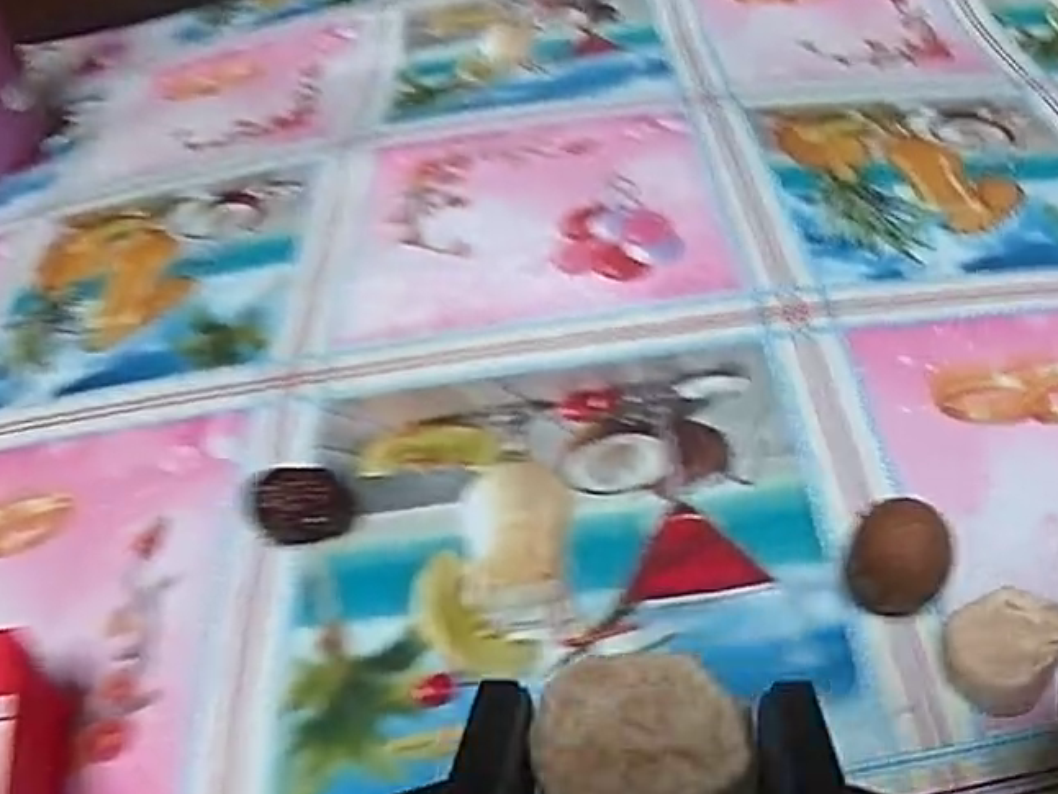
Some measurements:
If a curtain were drawn across the photo starting from the right edge, would the brown ball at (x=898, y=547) be hidden before the centre is?
A: no B: yes
B
Suppose a robot must pull the brown ball, not push it, so it lines up with the image centre. Which side of the brown ball should the gripper hold, left or right?
A: left B: right
A
